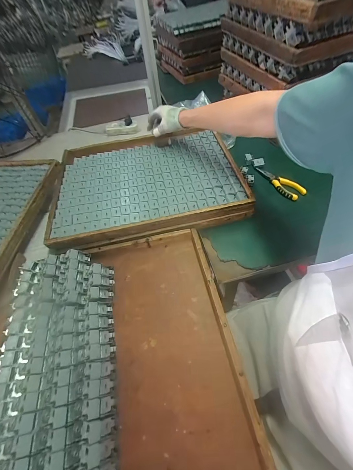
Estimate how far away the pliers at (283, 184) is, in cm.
62.9
